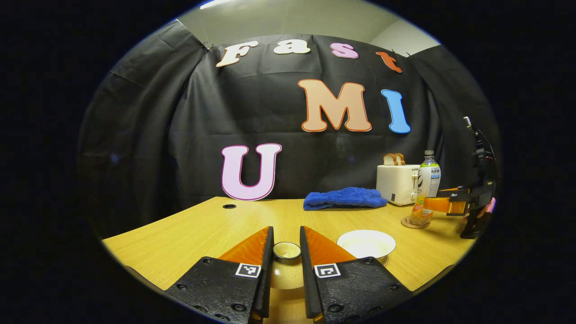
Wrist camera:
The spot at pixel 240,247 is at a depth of 88 mm.
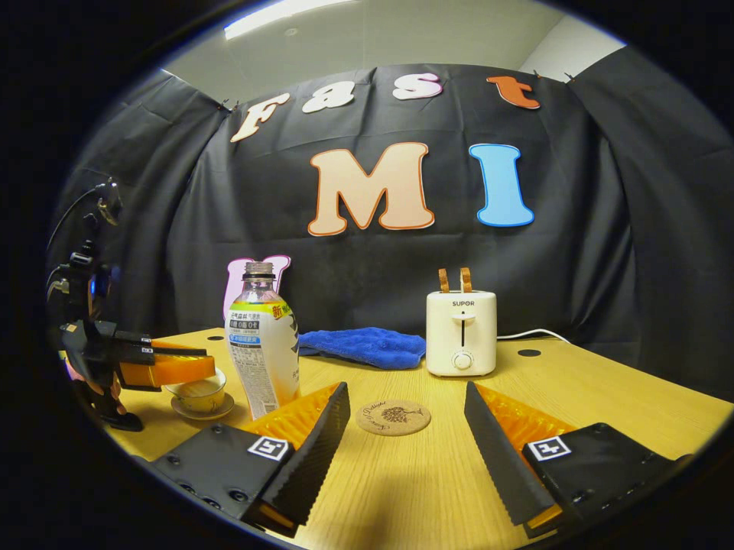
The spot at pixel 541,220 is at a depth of 594 mm.
